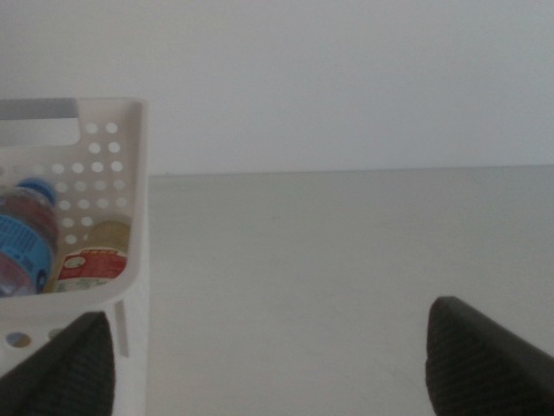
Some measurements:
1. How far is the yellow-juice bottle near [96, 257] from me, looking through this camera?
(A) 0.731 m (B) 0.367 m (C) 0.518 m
B
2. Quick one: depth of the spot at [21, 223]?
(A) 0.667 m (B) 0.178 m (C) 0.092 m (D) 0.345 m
D
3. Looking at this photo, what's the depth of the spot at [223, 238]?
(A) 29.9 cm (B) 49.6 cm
B
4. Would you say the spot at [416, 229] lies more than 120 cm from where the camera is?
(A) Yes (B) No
B
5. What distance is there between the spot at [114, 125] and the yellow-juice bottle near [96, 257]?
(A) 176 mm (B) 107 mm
B
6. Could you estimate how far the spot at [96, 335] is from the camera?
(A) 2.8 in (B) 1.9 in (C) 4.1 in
C
